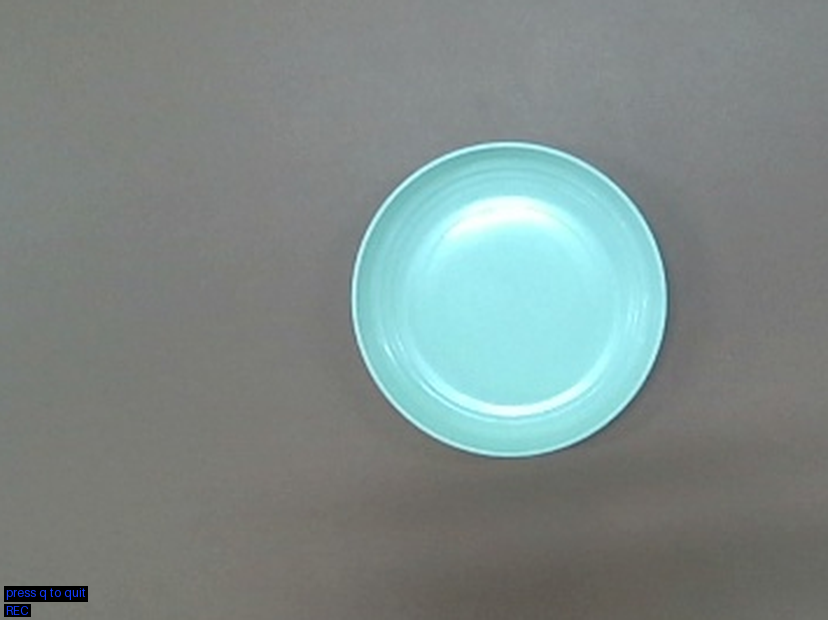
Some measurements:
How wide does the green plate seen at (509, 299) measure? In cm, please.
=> 19.8cm, roughly.
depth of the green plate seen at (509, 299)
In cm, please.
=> Close to 58.4cm.
